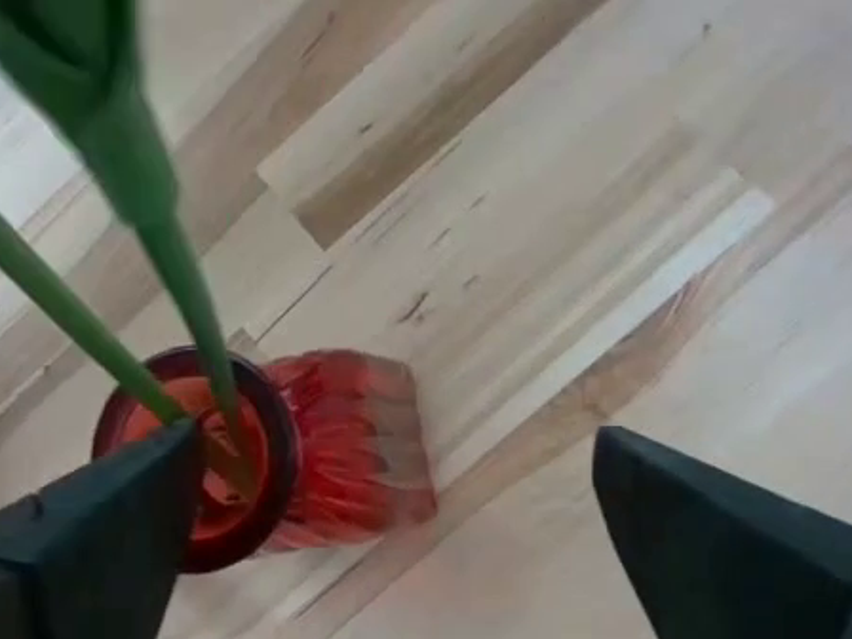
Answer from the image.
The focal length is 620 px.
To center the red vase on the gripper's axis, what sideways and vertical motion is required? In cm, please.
Left by 1.3 cm, down by 1.1 cm
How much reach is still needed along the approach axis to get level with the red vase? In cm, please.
1.8 cm
